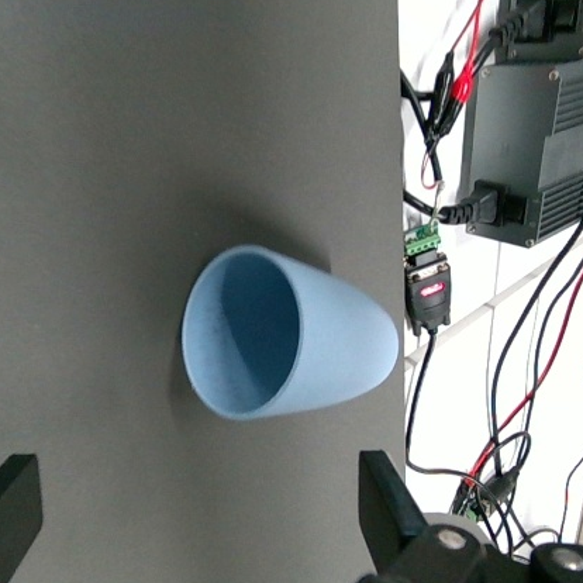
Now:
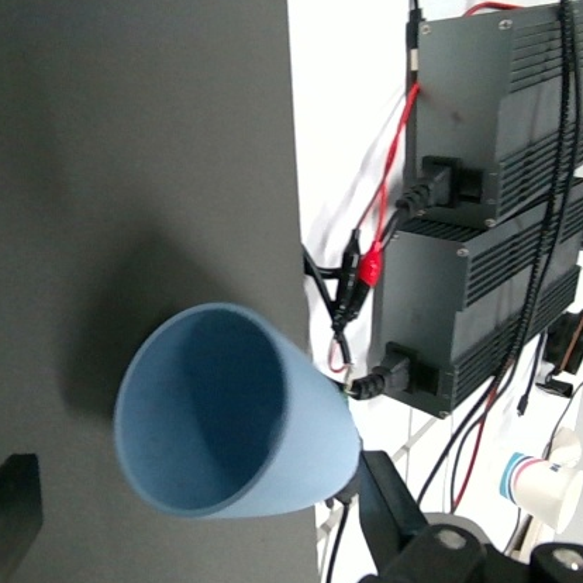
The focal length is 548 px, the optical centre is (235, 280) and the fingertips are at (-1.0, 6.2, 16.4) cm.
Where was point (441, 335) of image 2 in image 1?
[529, 165]
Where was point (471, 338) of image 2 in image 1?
[559, 170]
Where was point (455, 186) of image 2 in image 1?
[549, 19]
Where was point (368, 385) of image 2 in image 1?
[457, 210]
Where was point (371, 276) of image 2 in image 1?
[462, 95]
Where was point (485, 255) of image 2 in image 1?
[577, 83]
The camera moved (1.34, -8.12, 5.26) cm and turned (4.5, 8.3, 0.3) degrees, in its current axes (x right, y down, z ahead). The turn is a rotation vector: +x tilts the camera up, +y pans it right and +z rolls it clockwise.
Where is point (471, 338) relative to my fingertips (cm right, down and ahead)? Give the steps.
Match in image 1: (559, 170)
Lens distortion: small
Corrected for the turn = (559, 170) rotated by (-4.5, -8.3, -0.3) degrees = (456, 219)
Parallax in y = 219 - 338 = -119 px
Pixels from centre = 219 - 280 = -61 px
Depth = (focal length · move down - pixels from centre · move ahead) / parallax = (548 · (-8.12) - (-61) · 5.26) / (-119) = (-4449.76 - (-320.86)) / (-119) = -4128.9 / (-119) = 34.7 cm
Right of the camera = (x - centre x) · depth / focal length = (471 - 235) · 34.7 / 548 = 14.9 cm
Down from the camera = (y - centre y) · depth / focal length = (338 - 280) · 34.7 / 548 = 3.7 cm
From the fingertips = (right, down, depth) - fingertips = (14.9, 3.7, 34.7) - (-1.0, 6.2, 16.4) = (15.9, -2.5, 18.3) cm
Between the fingers? no
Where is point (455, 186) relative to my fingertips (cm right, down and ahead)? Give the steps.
Match in image 1: (549, 19)
Lens distortion: small
Corrected for the turn = (549, 19) rotated by (-4.5, -8.3, -0.3) degrees = (442, 84)
Parallax in y = 84 - 186 = -102 px
Pixels from centre = 84 - 280 = -196 px
Depth = (focal length · move down - pixels from centre · move ahead) / parallax = (548 · (-8.12) - (-196) · 5.26) / (-102) = (-4449.76 - (-1030.96)) / (-102) = -3418.8 / (-102) = 33.5 cm
Right of the camera ≈ 13.6 cm
Down from the camera ≈ -5.8 cm
From the fingertips = (right, down, depth) - fingertips = (13.6, -5.8, 33.5) - (-1.0, 6.2, 16.4) = (14.6, -12.0, 17.1) cm
Between the fingers? no
